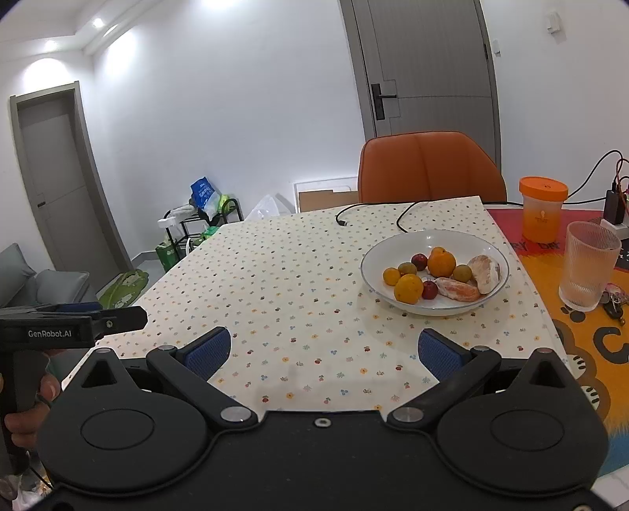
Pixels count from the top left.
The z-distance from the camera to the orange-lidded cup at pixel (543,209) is 409 mm.
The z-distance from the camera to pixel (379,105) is 1612 mm.
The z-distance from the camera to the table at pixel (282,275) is 502 mm.
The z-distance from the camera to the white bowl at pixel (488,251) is 390 mm.
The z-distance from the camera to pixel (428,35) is 1314 mm.
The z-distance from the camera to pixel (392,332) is 336 mm.
